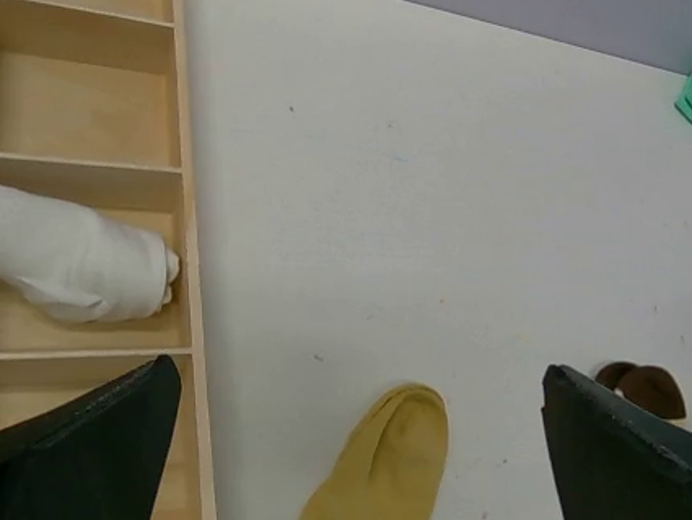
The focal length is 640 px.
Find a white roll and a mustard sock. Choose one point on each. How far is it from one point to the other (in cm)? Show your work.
White roll: at (83, 264), depth ≈ 32.1 cm
Mustard sock: at (365, 517), depth ≈ 36.9 cm
Difference in the image plane ≈ 20.2 cm
Depth difference = 36.9 - 32.1 = 4.8 cm
Total distance = √(difference in the image plane² + depth difference²) = √(20.2² + 4.8²) = 20.8 cm
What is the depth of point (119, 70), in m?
0.427
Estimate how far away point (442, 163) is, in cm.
51.8
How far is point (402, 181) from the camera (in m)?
0.494
